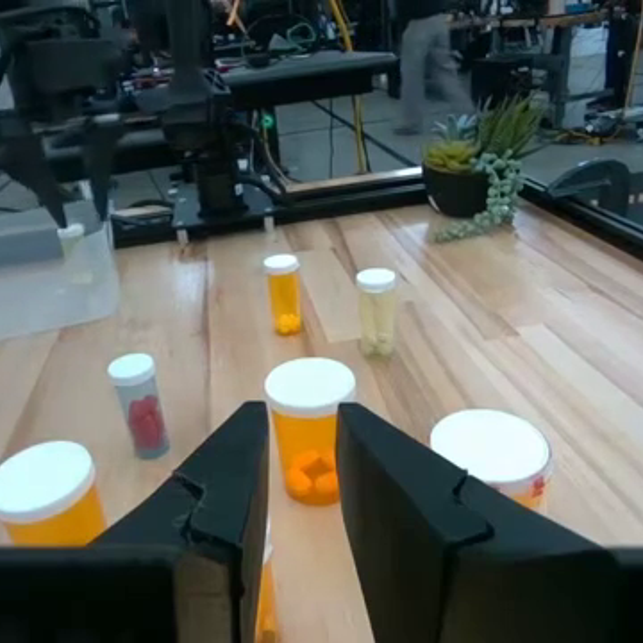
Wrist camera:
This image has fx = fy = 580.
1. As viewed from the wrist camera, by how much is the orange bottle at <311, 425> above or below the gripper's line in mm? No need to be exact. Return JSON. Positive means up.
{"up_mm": -88}
